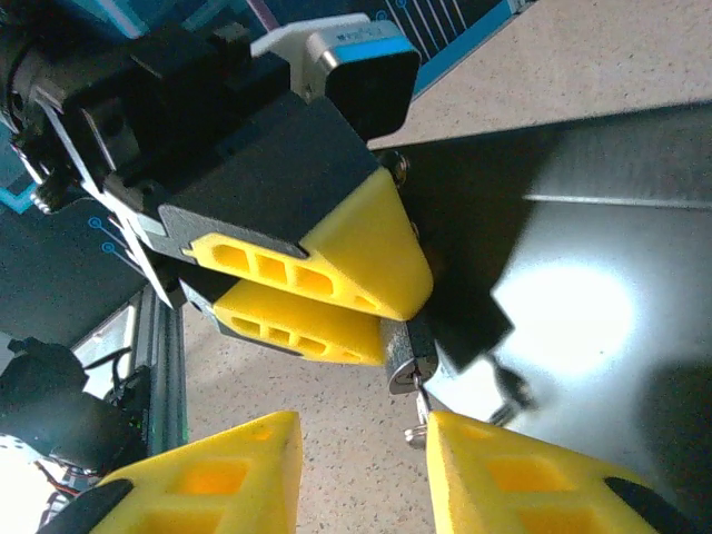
- Please tell me the depth of pixel x=344, y=94 as seen from the camera.
- about 170 mm
- What distance separates pixel x=49, y=444 from the camera?
- about 382 mm
- What is the direct line distance between pixel x=111, y=197 and pixel x=47, y=337?
- about 748 mm
- What's the camera depth reading for pixel x=325, y=438?
- about 326 mm
- Which one is closer to the lens, pixel x=111, y=197 or pixel x=193, y=397, in this image?
- pixel x=111, y=197
